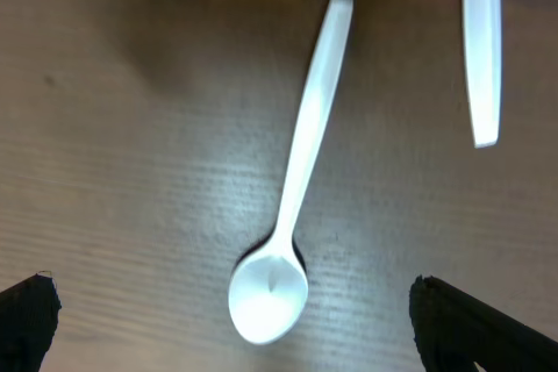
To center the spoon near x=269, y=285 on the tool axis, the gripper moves 0.020 m right and 0.059 m down.
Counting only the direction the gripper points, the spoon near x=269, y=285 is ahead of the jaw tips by 0.065 m.
